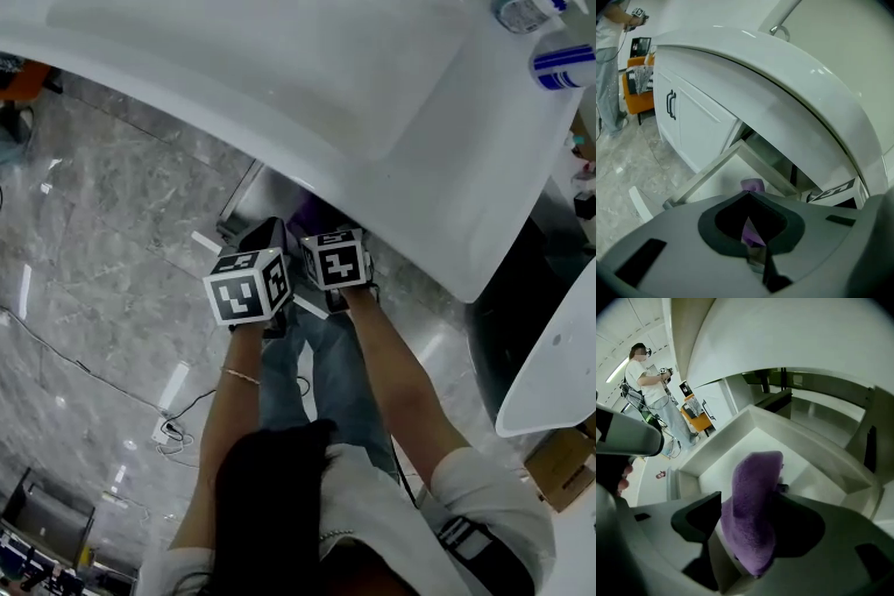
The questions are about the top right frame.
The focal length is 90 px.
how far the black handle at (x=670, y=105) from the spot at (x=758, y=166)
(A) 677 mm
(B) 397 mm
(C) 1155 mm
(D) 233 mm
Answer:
(B)
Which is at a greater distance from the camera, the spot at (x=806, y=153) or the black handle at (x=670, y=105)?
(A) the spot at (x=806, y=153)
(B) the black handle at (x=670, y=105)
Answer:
(B)
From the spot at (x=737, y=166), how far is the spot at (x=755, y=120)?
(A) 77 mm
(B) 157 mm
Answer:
(B)
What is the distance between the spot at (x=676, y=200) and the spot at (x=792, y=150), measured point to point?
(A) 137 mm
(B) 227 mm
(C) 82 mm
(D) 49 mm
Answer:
(B)
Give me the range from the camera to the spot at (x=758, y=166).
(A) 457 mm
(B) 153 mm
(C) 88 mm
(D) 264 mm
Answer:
(D)
